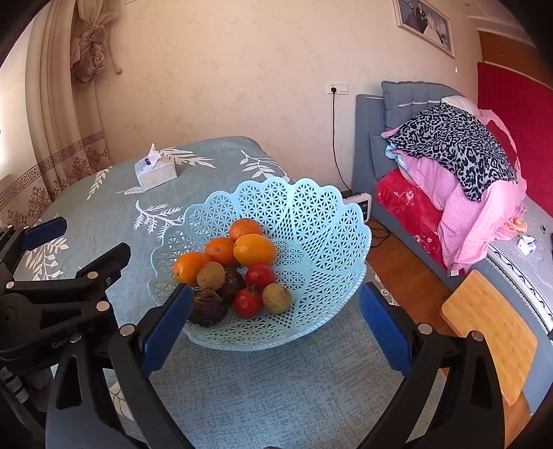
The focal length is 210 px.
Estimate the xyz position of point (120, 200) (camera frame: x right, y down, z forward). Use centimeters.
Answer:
(-35.8, -6.1, 40.3)

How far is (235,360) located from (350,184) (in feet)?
5.663

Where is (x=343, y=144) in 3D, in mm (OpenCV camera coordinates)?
(523, -620, 1465)

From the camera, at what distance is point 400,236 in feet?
4.089

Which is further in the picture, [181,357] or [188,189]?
[188,189]

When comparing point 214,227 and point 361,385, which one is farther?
point 214,227

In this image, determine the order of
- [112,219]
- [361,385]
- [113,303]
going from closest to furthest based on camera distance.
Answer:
[361,385] < [113,303] < [112,219]

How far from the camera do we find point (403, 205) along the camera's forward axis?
1.135 meters

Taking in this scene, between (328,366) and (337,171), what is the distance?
160.9 centimetres

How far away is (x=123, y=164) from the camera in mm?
551

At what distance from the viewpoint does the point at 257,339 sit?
142 mm

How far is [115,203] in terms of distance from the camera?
1.302 feet

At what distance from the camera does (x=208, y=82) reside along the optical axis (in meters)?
0.988

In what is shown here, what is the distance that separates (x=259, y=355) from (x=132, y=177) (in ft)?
1.915

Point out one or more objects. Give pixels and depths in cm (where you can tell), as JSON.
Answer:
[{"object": "fruit basket", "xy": [304, 220], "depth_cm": 25.9}, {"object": "heater", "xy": [357, 200]}]

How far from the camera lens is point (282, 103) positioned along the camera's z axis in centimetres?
118.7

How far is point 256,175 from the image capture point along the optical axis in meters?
0.418

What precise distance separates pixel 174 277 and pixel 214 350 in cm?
8.7
